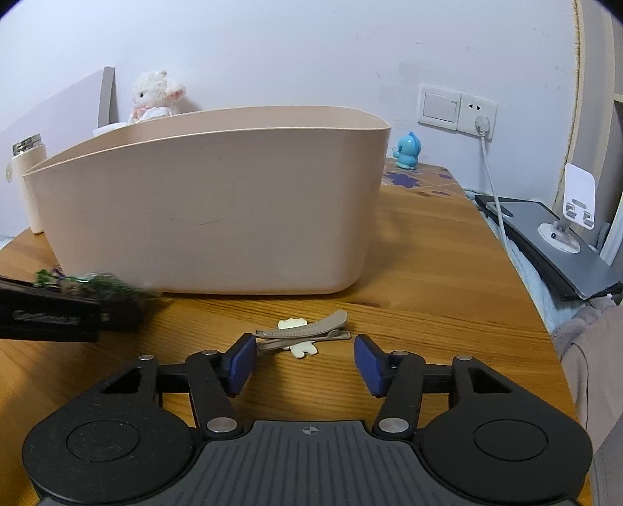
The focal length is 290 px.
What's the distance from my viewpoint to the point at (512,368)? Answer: ~15.0 centimeters
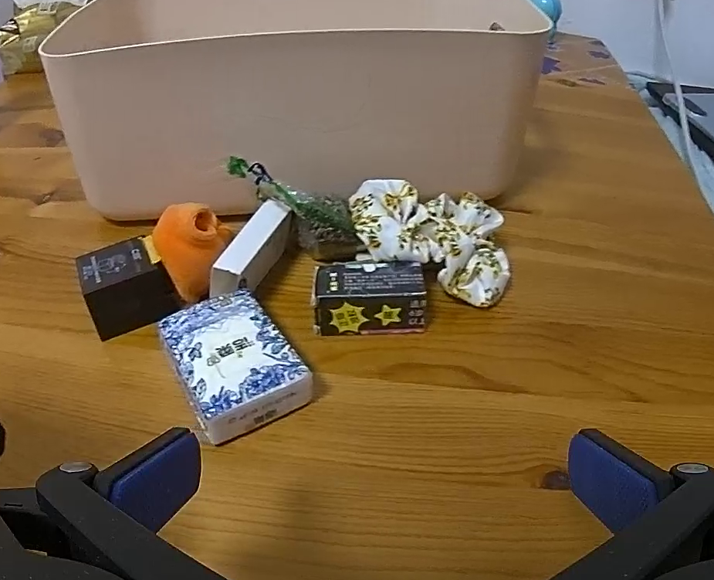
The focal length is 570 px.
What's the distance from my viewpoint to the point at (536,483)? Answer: ~21.1 centimeters
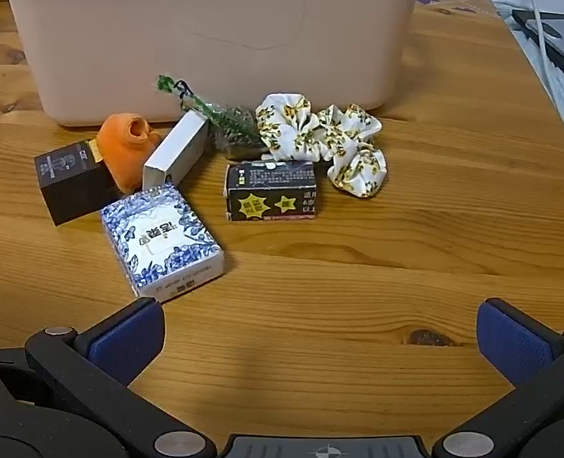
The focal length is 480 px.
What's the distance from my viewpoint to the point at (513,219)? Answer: ~29.0 centimeters
